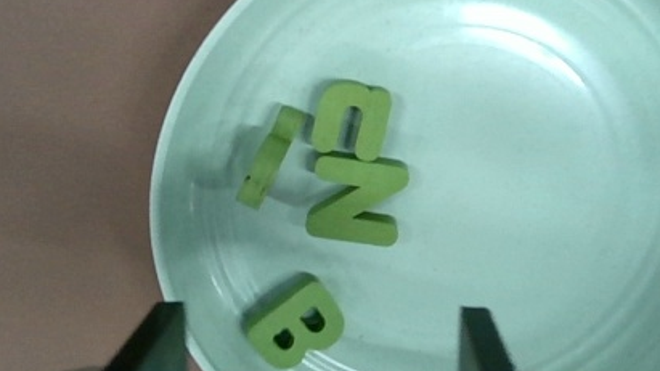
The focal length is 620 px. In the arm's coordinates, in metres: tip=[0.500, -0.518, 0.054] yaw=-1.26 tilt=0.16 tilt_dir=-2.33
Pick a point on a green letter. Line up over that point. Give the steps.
Green letter: pixel (341, 217)
Going straight down, the gripper lands at: (319, 259)
Gap right in the image ≈ 0.007 m
Gap up in the image ≈ 0.019 m
Image right, in the arm's axes = (cos(yaw), sin(yaw)) = (cos(-1.26), sin(-1.26)) = (0.306, -0.952)
Image up, in the arm's axes = (-sin(yaw), cos(yaw)) = (0.952, 0.306)
Move = gap right × image right + gap up × image up = 0.007 × (0.306, -0.952) + 0.019 × (0.952, 0.306) = (0.020, -0.001) m
Goal = tip + move = (0.500, -0.518) + (0.020, -0.001) = (0.520, -0.519) m
Length of the move = √(0.020² + (-0.001)²) = 0.02002 m
Lined up already (within 0.02 m)? 0.02002 ≥ 0.02, so no
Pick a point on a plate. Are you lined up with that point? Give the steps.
Plate: pixel (575, 130)
Going straight down, the gripper lands at: (319, 259)
Gap right in the image ≈ 0.087 m
Gap up in the image ≈ 0.042 m
Image right, in the arm's axes = (cos(yaw), sin(yaw)) = (cos(-1.26), sin(-1.26)) = (0.306, -0.952)
Image up, in the arm's axes = (-sin(yaw), cos(yaw)) = (0.952, 0.306)
Move = gap right × image right + gap up × image up = 0.087 × (0.306, -0.952) + 0.042 × (0.952, 0.306) = (0.067, -0.070) m
Goal = tip + move = (0.500, -0.518) + (0.067, -0.070) = (0.567, -0.588) m
Length of the move = √(0.067² + (-0.070)²) = 0.097 m
Lined up (within 0.02 m)? 0.097 ≥ 0.02, so no
